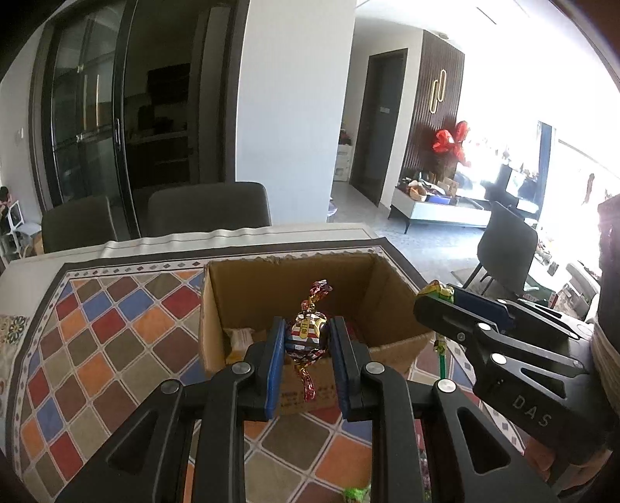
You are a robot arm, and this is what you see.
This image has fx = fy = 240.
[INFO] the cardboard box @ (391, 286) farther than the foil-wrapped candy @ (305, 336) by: 0.189 m.
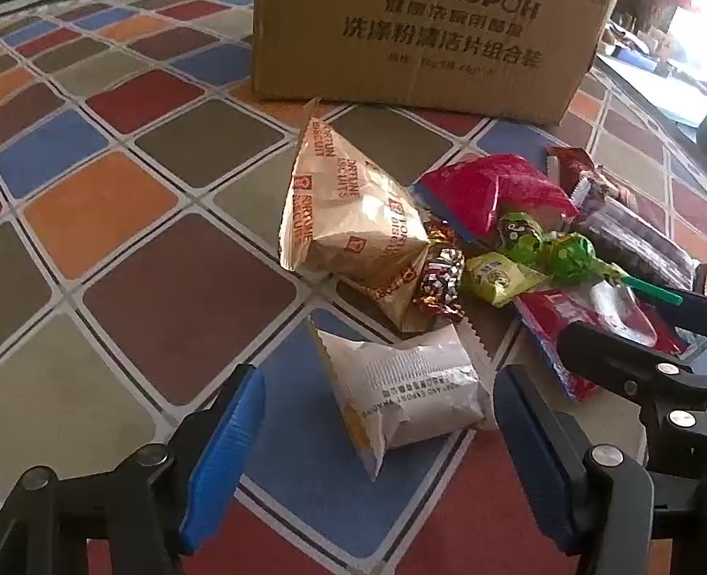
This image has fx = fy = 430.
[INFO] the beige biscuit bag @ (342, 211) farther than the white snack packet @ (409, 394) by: 0.021 m.
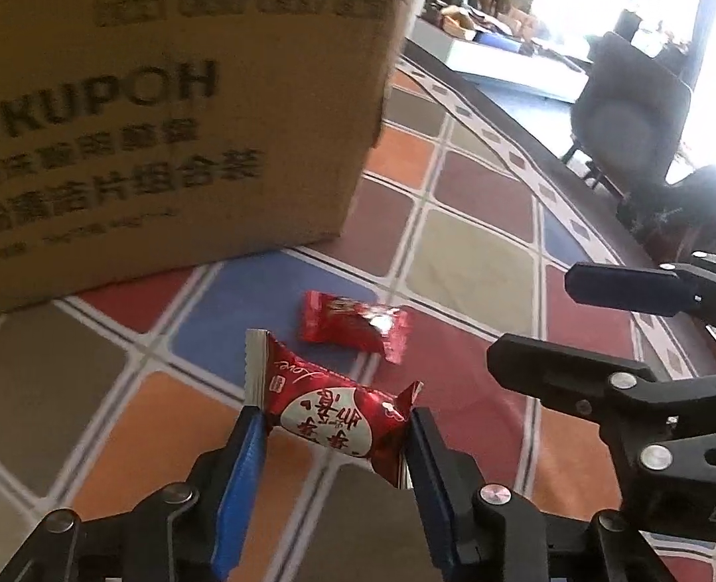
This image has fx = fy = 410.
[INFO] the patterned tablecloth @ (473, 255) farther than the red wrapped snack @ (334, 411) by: 0.096 m.
